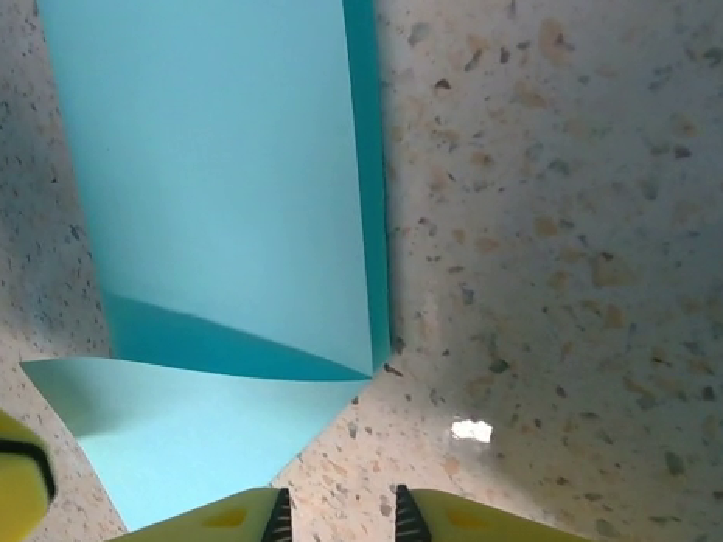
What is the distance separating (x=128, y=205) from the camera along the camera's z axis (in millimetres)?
141

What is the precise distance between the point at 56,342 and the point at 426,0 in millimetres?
168

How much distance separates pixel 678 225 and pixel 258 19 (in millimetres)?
73

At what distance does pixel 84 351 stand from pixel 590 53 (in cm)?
16.7

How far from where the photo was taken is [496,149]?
8.6cm

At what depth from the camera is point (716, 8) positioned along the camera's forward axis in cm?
6.7

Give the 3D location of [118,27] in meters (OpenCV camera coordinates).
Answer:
(-0.052, -0.052, 0.129)

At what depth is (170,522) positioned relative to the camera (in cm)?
7.5

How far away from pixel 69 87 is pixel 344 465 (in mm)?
111

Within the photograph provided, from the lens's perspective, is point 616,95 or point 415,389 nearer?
point 616,95

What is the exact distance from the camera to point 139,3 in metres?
0.123

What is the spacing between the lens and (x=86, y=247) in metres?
0.167

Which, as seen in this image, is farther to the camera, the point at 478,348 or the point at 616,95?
the point at 478,348

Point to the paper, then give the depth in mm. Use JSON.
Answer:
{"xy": [209, 146], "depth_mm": 119}

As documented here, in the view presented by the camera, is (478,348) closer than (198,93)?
Yes

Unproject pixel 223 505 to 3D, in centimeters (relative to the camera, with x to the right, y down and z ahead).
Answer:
(-1.9, 3.2, 8.0)

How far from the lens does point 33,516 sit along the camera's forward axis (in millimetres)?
124

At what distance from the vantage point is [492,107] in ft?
0.277
